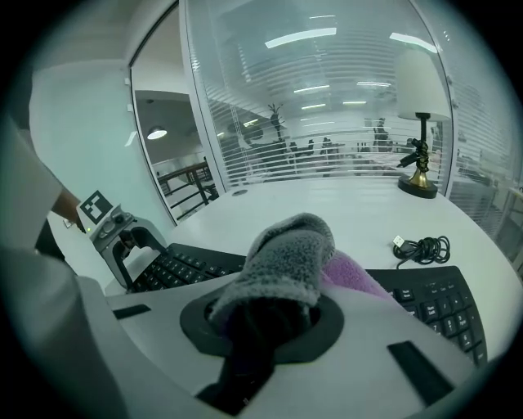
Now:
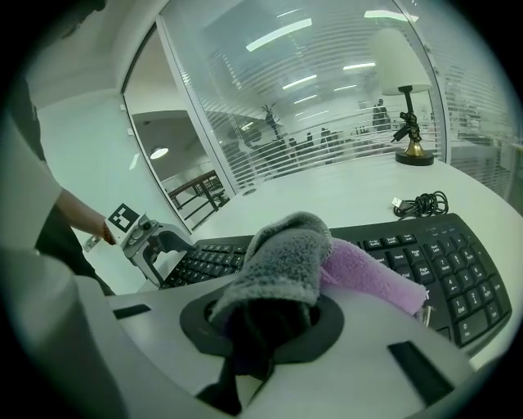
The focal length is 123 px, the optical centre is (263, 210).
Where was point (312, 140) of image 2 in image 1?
[313, 149]
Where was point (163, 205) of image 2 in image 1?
[151, 190]
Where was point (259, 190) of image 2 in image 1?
[250, 192]
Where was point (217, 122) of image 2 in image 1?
[218, 112]
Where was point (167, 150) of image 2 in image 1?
[165, 132]
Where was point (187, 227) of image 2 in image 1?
[172, 217]
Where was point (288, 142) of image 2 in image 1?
[289, 147]
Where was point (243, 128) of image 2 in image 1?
[245, 123]
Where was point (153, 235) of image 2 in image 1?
[125, 229]
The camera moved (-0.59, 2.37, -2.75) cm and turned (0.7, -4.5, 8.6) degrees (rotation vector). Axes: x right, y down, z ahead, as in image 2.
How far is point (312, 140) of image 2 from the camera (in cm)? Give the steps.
In image 1: (313, 149)
Lens distortion: too large to triangulate
Depth by eye ≈ 43.3 cm
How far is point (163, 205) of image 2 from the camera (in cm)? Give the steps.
In image 1: (151, 190)
Lens distortion: too large to triangulate
Depth by eye ≈ 110.4 cm
